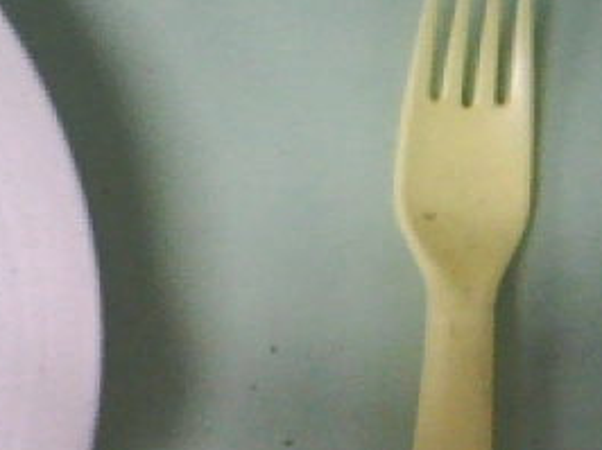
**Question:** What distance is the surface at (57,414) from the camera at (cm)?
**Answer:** 18.3

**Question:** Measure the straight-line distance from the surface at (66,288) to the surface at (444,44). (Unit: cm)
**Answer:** 8.2

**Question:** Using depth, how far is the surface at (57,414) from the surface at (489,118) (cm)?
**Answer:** 9.2

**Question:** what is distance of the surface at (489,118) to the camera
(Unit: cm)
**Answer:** 20.3

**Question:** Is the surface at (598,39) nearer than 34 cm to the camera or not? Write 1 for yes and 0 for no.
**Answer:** 1

